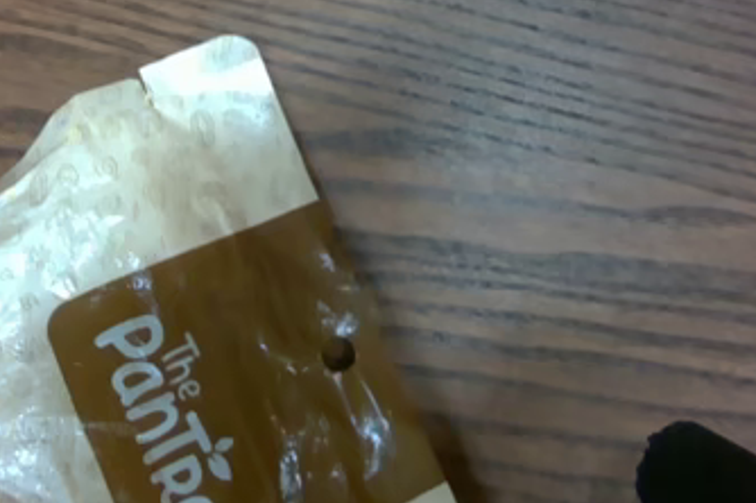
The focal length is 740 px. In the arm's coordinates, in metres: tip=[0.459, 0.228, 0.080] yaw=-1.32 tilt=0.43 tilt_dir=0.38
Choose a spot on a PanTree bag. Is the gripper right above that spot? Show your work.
PanTree bag: at (193, 395)
Where the gripper would land: (319, 346)
Offset right in the image ≈ -0.026 m
Offset up in the image ≈ -0.009 m
Image right, in the arm's axes = (cos(yaw), sin(yaw)) = (cos(-1.32), sin(-1.32)) = (0.248, -0.969)
Image up, in the arm's axes = (-sin(yaw), cos(yaw)) = (0.969, 0.248)
Move = offset right × image right + offset up × image up = -0.026 × (0.248, -0.969) + (-0.009) × (0.969, 0.248) = (-0.015, 0.023) m
New position = tip + move = (0.459, 0.228) + (-0.015, 0.023) = (0.444, 0.251) m
Distance to move = √((-0.015)² + 0.023²) = 0.027 m
Lined up (within 0.02 m)? 0.027 ≥ 0.02, so no
